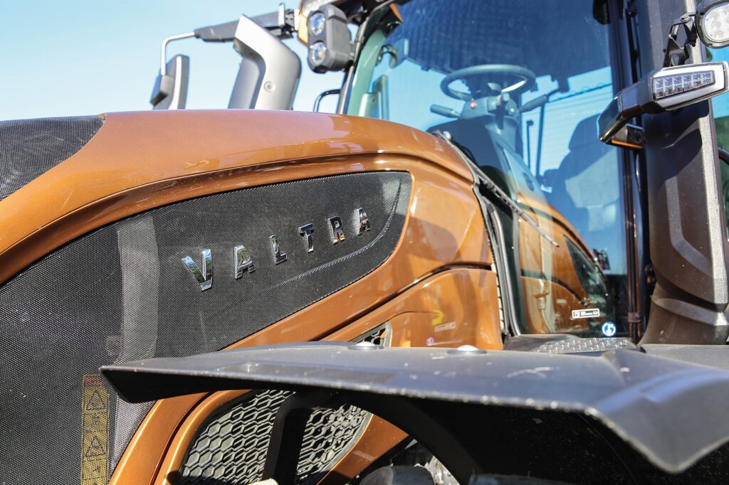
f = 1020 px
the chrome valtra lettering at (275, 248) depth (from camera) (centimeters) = 286
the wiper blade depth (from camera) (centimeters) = 361
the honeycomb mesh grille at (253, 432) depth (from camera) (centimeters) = 283
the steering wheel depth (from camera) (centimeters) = 391
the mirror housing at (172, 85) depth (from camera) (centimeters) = 434
